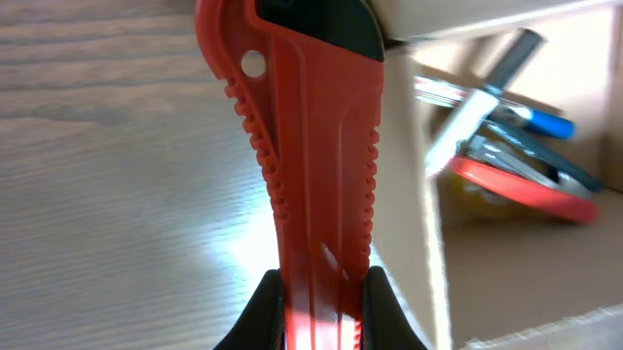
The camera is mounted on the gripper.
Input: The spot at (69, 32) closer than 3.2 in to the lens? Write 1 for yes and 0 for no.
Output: 0
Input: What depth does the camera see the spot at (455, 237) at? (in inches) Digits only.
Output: 8.6
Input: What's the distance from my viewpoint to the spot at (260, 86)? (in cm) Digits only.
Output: 7.4
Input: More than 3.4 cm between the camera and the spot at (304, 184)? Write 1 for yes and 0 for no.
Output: 1
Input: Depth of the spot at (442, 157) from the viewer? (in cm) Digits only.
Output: 19.8
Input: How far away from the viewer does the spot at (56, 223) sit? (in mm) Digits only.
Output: 202
